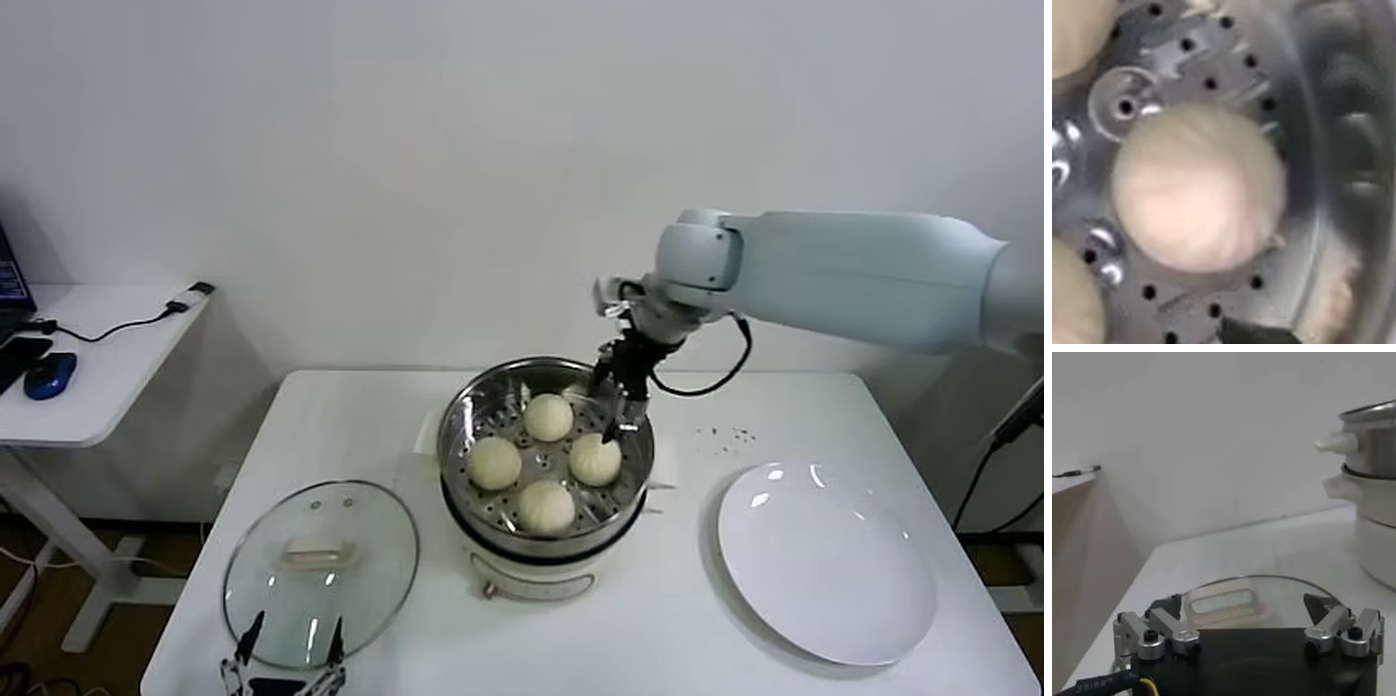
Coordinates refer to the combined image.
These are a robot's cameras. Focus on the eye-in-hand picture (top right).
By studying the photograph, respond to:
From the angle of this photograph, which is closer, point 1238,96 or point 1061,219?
point 1061,219

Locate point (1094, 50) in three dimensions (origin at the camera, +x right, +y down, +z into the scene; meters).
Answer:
(-0.059, -0.055, 0.306)

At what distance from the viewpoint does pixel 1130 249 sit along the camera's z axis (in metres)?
0.312

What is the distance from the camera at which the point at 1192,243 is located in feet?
0.945

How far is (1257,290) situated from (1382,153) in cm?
8.6

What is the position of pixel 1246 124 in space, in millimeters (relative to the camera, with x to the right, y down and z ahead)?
(8, -21, 306)

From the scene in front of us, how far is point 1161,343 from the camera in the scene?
309 mm

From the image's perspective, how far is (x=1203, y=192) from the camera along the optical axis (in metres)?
0.283

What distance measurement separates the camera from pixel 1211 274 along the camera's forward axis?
321 mm

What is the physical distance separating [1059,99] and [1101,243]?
7.0 cm

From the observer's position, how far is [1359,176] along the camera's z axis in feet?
0.996

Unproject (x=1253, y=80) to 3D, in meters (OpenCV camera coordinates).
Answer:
(0.012, -0.045, 0.347)

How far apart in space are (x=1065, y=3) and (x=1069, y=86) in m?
0.046

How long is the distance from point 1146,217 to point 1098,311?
0.044m

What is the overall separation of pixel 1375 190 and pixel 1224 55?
103 millimetres

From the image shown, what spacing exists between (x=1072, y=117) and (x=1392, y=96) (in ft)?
0.448

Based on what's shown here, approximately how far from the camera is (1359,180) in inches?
11.94

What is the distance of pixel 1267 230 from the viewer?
0.302 meters

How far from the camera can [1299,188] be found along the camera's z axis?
0.338m
